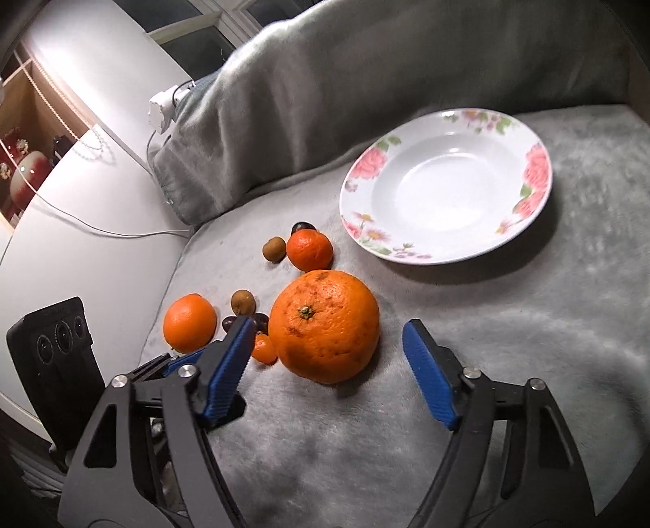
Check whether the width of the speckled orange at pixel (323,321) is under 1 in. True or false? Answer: false
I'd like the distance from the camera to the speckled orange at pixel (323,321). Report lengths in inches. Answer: Its depth is about 5.1 in.
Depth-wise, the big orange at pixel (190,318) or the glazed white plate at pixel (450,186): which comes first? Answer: The glazed white plate, it seems.
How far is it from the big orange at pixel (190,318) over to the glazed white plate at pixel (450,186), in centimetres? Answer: I get 29.2 cm.
